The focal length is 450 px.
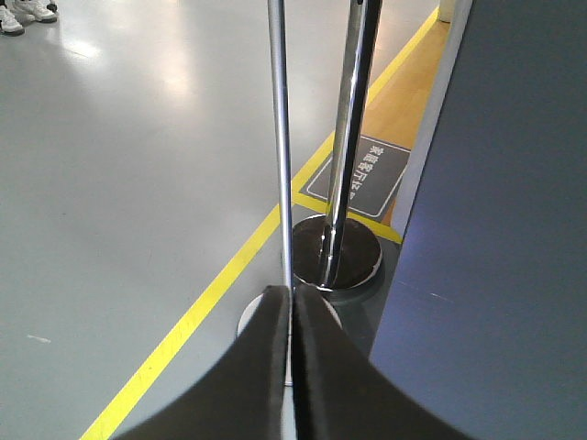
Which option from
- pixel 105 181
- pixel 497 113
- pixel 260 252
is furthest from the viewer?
pixel 105 181

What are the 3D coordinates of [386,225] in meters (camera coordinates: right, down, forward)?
(0.301, 0.064, 1.463)

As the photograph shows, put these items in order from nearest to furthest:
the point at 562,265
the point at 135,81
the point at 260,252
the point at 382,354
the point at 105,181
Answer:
the point at 562,265
the point at 382,354
the point at 260,252
the point at 105,181
the point at 135,81

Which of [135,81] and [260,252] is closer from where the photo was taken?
[260,252]

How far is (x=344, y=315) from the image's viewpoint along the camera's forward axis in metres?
1.234

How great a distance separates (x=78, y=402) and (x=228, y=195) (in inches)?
30.11

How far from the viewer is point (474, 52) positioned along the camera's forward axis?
411 millimetres

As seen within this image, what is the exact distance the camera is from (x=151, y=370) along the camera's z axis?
112.4 cm

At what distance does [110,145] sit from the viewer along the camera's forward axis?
70.92 inches

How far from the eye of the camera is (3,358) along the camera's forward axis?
114.9cm

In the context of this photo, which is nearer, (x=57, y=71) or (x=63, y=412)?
(x=63, y=412)

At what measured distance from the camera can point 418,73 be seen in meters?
2.194

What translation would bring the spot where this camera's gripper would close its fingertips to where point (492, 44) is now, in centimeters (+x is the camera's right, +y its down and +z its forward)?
(17.4, -17.2, 28.0)

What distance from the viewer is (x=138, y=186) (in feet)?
5.306

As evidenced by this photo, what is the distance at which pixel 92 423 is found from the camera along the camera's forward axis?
1.036 metres

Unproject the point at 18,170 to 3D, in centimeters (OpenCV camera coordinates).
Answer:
(-102.1, -13.1, 170.1)

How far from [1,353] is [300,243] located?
0.830 metres

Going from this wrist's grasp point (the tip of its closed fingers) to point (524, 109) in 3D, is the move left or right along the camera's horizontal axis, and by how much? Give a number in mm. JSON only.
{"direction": "right", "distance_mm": 212}

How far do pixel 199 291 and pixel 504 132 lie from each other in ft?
3.333

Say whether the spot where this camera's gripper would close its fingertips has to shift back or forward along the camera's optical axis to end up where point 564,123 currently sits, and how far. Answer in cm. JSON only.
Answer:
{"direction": "forward", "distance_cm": 29.0}

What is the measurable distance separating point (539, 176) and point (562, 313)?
195 mm

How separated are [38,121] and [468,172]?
1.959 meters

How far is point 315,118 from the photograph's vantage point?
1.914m

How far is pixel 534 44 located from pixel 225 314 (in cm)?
102.4

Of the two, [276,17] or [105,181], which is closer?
[276,17]

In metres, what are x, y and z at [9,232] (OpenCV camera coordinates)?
(-0.910, 0.084, 1.468)

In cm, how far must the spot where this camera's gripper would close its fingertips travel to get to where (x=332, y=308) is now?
115.7
